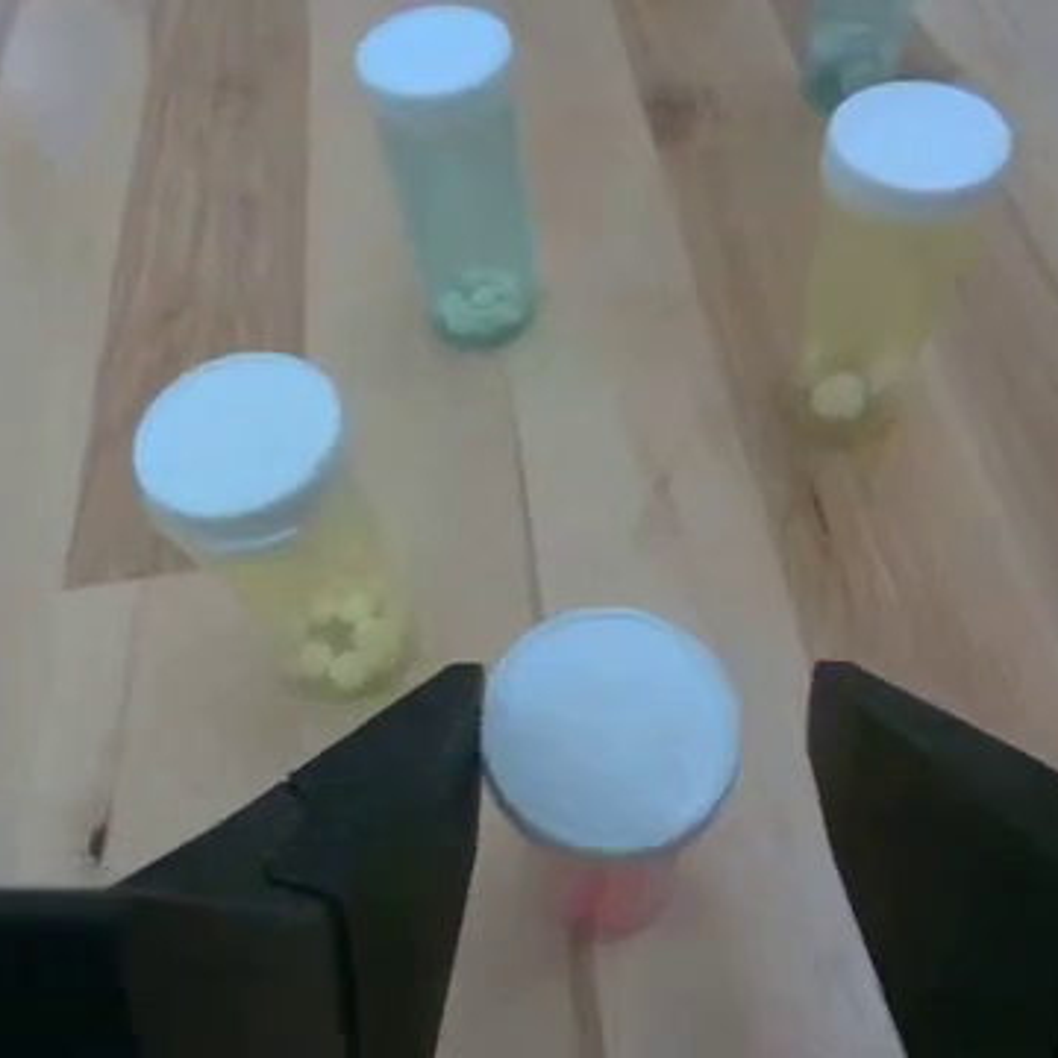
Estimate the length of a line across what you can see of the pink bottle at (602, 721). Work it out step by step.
True size ≈ 2.7 cm
Edges: (546, 621), (678, 857)
Size in the image = √((678 − 546)² + (857 − 621)²) = 270 px
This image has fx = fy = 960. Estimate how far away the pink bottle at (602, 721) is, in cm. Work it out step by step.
Depth = focal length × true size ÷ size in the image = 960 × 2.7 ÷ 270 = 9.6 cm
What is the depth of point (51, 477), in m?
0.194
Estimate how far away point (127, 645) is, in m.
0.173
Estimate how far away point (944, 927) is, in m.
0.076
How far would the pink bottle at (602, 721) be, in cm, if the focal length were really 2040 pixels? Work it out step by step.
Depth = focal length × true size ÷ size in the image = 2040 × 2.7 ÷ 270 = 20.4 cm
